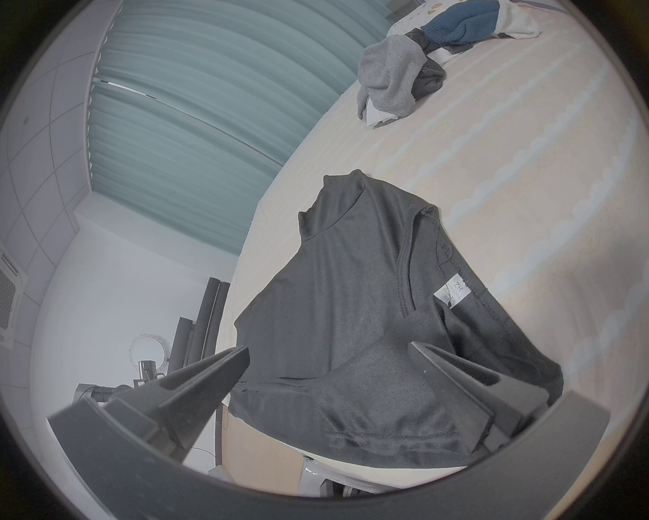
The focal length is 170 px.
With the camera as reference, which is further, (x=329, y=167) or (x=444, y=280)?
(x=329, y=167)

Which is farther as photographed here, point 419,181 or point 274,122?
point 274,122

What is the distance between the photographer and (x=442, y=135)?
0.174 meters

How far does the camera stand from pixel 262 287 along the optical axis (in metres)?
0.508

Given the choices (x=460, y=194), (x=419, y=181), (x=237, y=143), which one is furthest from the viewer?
(x=237, y=143)

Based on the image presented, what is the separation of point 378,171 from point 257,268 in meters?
0.543

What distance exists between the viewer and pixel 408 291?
15.1 centimetres

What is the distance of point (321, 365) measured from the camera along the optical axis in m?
0.194

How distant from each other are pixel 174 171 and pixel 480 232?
227.0 centimetres

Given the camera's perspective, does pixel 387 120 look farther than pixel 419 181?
Yes

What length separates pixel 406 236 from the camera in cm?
17.0

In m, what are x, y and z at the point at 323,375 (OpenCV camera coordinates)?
(0.000, 0.136, 0.184)

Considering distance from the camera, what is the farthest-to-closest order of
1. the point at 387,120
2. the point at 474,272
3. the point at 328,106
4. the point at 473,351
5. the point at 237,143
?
the point at 237,143 > the point at 328,106 > the point at 387,120 > the point at 474,272 > the point at 473,351

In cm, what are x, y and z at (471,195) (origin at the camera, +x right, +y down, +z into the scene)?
(14.1, -6.2, 13.1)

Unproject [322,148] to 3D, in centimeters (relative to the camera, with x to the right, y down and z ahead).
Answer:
(-0.7, -41.8, 59.2)

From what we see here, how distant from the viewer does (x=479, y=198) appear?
0.405 feet

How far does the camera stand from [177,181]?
1444 mm

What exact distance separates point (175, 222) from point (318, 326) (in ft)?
8.632

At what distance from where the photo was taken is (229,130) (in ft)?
3.766

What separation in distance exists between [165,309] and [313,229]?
2.438 meters

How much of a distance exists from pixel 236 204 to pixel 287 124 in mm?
1055

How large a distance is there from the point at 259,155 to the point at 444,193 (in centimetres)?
164.7

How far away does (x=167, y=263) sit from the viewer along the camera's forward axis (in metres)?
1.816
